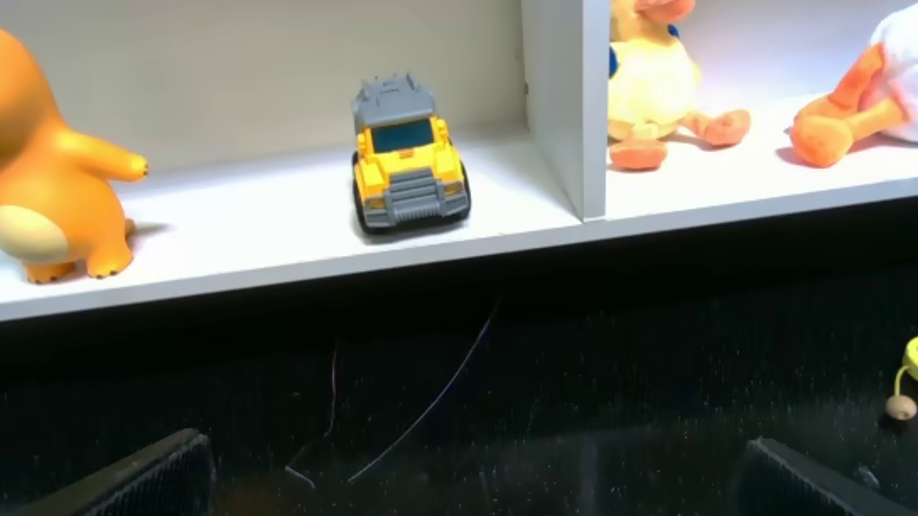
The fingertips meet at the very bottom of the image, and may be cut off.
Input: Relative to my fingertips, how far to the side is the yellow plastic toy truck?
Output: Left by 0.028 m.
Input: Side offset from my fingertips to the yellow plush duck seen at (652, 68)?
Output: Right by 0.114 m.
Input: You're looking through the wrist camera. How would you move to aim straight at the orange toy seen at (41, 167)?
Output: Left by 0.222 m / up by 0.012 m.
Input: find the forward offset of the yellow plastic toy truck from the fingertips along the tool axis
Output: Approximately 0.209 m.
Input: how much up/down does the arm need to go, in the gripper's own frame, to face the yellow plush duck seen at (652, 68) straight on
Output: Up by 0.054 m.
